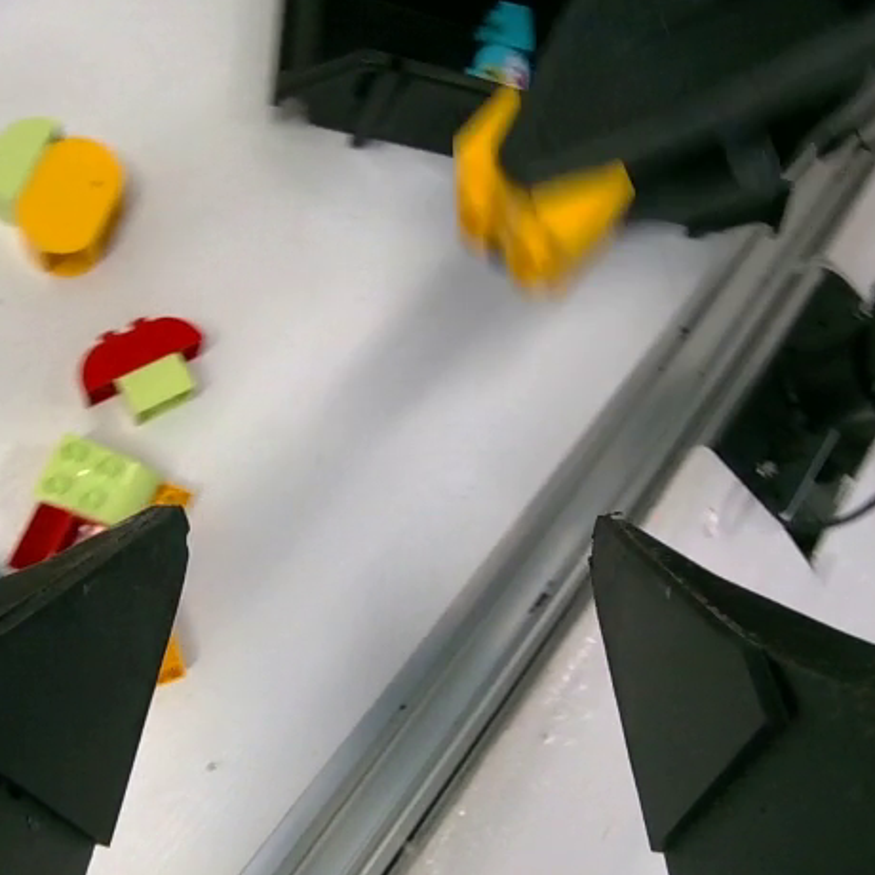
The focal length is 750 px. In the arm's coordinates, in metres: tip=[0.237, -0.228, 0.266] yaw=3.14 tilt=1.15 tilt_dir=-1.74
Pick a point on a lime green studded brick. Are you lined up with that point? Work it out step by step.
Lime green studded brick: pixel (94, 478)
Where the gripper would land, going straight down: (229, 589)
Error right in the image ~ -0.067 m
Error up in the image ~ 0.045 m
Image right, in the arm's axes = (cos(yaw), sin(yaw)) = (cos(3.14), sin(3.14)) = (-1.000, 0.002)
Image up, in the arm's axes = (-sin(yaw), cos(yaw)) = (-0.002, -1.000)
Move = error right * image right + error up * image up = -0.067 * (-1.000, 0.002) + 0.045 * (-0.002, -1.000) = (0.067, -0.045) m
Goal = tip + move = (0.237, -0.228) + (0.067, -0.045) = (0.304, -0.273) m
Length of the move = sqrt(0.067**2 + (-0.045)**2) = 0.081 m
Lined up (within 0.02 m)? 0.081 >= 0.02, so no
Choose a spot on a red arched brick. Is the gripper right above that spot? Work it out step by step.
Red arched brick: pixel (139, 345)
Where the gripper would land, going straight down: (229, 589)
Error right in the image ~ -0.053 m
Error up in the image ~ 0.112 m
Image right, in the arm's axes = (cos(yaw), sin(yaw)) = (cos(3.14), sin(3.14)) = (-1.000, 0.002)
Image up, in the arm's axes = (-sin(yaw), cos(yaw)) = (-0.002, -1.000)
Move = error right * image right + error up * image up = -0.053 * (-1.000, 0.002) + 0.112 * (-0.002, -1.000) = (0.053, -0.112) m
Goal = tip + move = (0.237, -0.228) + (0.053, -0.112) = (0.290, -0.340) m
Length of the move = sqrt(0.053**2 + (-0.112)**2) = 0.124 m
Lined up (within 0.02 m)? 0.124 >= 0.02, so no
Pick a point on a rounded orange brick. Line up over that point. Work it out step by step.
Rounded orange brick: pixel (69, 193)
Where the gripper would land, going straight down: (229, 589)
Error right in the image ~ -0.092 m
Error up in the image ~ 0.184 m
Image right, in the arm's axes = (cos(yaw), sin(yaw)) = (cos(3.14), sin(3.14)) = (-1.000, 0.002)
Image up, in the arm's axes = (-sin(yaw), cos(yaw)) = (-0.002, -1.000)
Move = error right * image right + error up * image up = -0.092 * (-1.000, 0.002) + 0.184 * (-0.002, -1.000) = (0.092, -0.184) m
Goal = tip + move = (0.237, -0.228) + (0.092, -0.184) = (0.329, -0.412) m
Length of the move = sqrt(0.092**2 + (-0.184)**2) = 0.206 m
Already lined up (within 0.02 m)? 0.206 >= 0.02, so no
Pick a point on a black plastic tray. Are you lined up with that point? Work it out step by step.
Black plastic tray: pixel (360, 67)
Where the gripper would land, going straight down: (229, 589)
Error right in the image ~ 0.039 m
Error up in the image ~ 0.260 m
Image right, in the arm's axes = (cos(yaw), sin(yaw)) = (cos(3.14), sin(3.14)) = (-1.000, 0.002)
Image up, in the arm's axes = (-sin(yaw), cos(yaw)) = (-0.002, -1.000)
Move = error right * image right + error up * image up = 0.039 * (-1.000, 0.002) + 0.260 * (-0.002, -1.000) = (-0.040, -0.260) m
Goal = tip + move = (0.237, -0.228) + (-0.040, -0.260) = (0.197, -0.488) m
Length of the move = sqrt((-0.040)**2 + (-0.260)**2) = 0.263 m
Lined up (within 0.02 m)? 0.263 >= 0.02, so no
